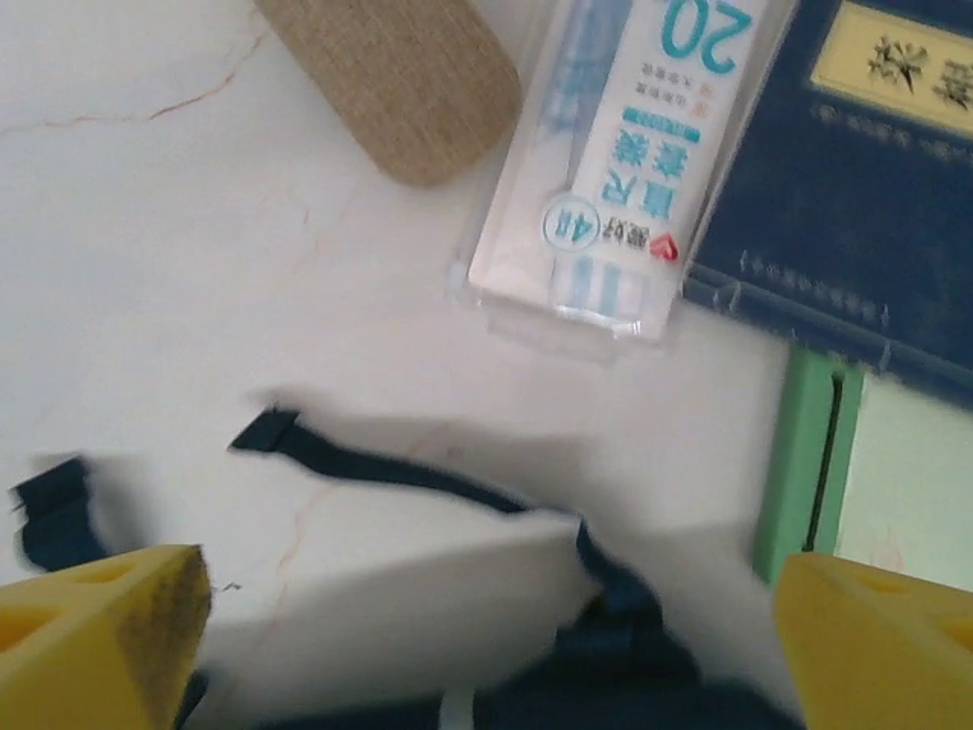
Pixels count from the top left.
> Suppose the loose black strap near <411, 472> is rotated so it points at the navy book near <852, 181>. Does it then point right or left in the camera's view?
right
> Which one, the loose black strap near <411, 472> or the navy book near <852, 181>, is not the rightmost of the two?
the loose black strap
